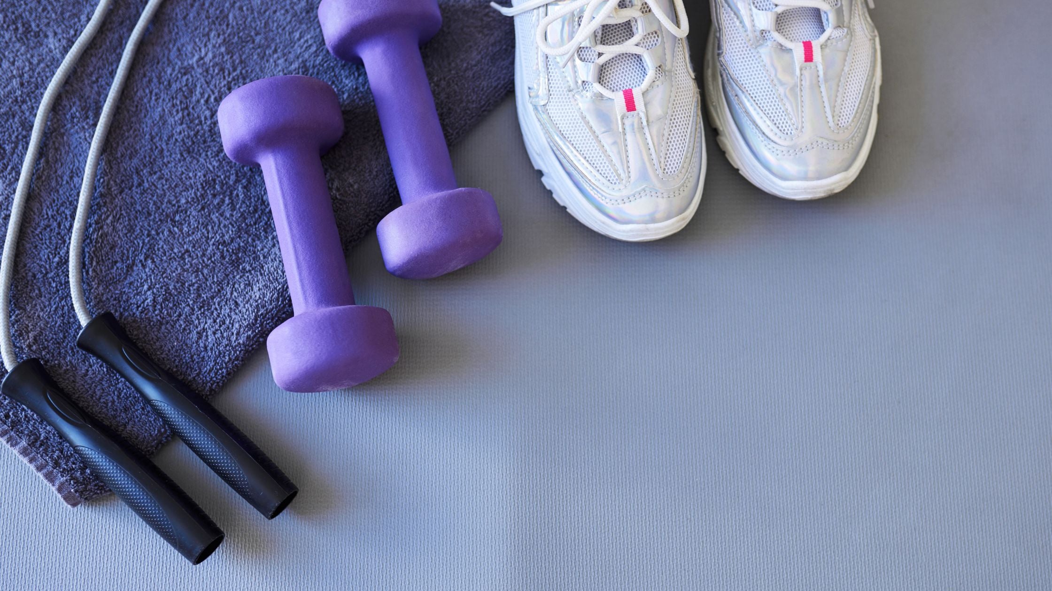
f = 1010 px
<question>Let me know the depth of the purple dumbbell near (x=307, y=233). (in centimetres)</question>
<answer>Approximately 56.0 cm.</answer>
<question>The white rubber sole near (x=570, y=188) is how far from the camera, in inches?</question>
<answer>Maybe 23.8 in.</answer>
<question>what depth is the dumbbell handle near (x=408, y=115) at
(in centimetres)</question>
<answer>Maybe 57.6 cm.</answer>
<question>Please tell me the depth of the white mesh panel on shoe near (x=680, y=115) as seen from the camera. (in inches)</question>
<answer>Estimated at 23.4 in.</answer>
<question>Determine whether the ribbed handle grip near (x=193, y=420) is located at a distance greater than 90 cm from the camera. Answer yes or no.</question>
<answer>No.</answer>
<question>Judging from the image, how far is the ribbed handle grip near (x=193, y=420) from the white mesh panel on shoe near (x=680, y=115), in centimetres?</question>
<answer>Around 32.7 cm, point to point.</answer>
